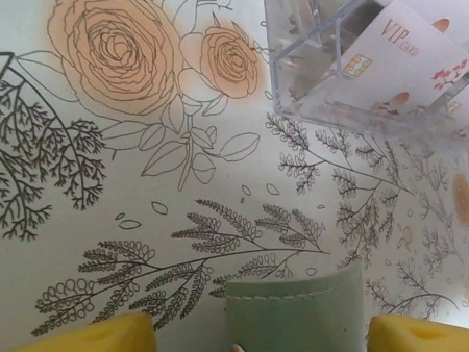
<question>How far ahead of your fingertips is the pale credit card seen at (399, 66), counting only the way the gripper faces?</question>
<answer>104 mm along the approach axis.</answer>
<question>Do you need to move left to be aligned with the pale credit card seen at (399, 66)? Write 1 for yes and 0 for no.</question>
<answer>0</answer>
